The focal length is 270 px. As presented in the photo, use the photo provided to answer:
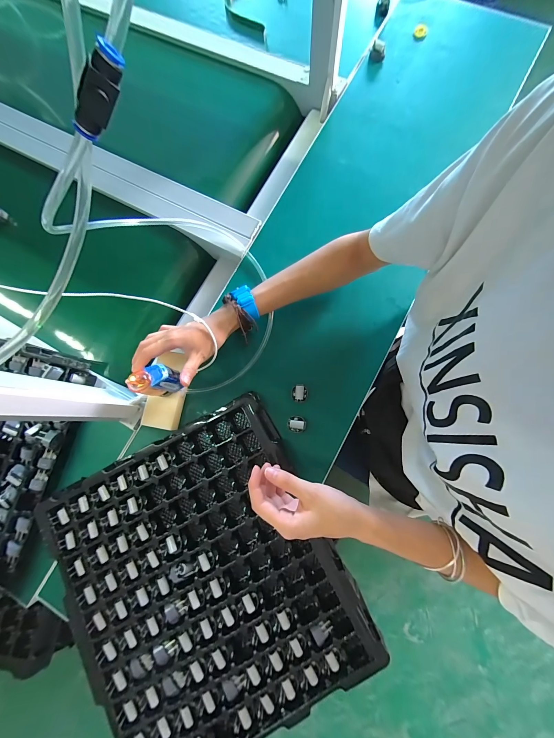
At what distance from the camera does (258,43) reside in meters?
0.577

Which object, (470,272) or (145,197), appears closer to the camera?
(470,272)

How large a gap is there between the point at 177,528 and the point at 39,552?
0.834 ft

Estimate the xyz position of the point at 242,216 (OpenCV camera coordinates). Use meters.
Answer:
(-0.063, -0.278, 0.499)

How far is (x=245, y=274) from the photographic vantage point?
48.2cm

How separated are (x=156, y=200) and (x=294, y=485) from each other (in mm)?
561

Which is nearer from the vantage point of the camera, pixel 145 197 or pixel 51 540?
pixel 51 540

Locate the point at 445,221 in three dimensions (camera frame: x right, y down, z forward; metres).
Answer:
(0.166, -0.145, 0.269)

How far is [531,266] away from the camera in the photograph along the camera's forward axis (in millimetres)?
192

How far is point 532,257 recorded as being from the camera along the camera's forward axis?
19.0 cm

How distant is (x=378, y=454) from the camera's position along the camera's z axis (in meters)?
0.463

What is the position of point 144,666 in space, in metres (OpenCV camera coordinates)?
(-0.175, 0.394, 0.361)

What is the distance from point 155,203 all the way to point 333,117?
1.236ft

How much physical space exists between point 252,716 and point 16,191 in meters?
0.966

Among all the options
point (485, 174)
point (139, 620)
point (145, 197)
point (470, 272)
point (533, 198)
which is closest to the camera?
point (533, 198)

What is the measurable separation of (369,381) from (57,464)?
20.21 inches

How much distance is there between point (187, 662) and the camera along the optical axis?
35.5 cm

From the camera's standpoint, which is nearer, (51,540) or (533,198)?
(533,198)

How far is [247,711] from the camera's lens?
0.351 meters

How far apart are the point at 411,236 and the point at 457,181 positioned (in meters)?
0.066

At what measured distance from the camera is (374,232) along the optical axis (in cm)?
35.0

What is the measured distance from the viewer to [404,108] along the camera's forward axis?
0.540m

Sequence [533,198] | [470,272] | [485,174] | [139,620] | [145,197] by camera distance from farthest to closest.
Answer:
[145,197] > [139,620] > [470,272] > [485,174] > [533,198]
